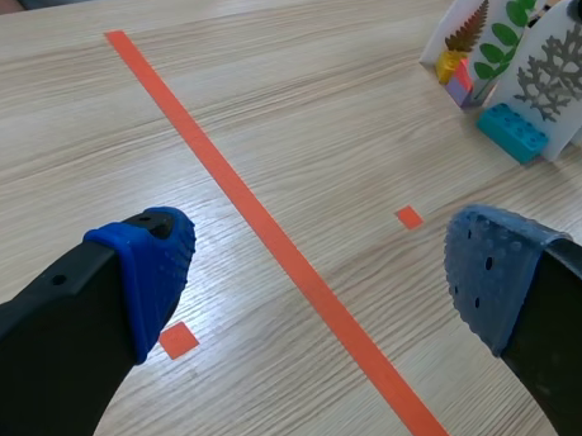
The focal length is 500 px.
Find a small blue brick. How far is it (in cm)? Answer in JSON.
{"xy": [502, 126], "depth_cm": 50.4}
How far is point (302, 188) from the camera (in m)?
0.423
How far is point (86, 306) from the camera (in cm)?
8.8
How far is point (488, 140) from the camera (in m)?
0.516
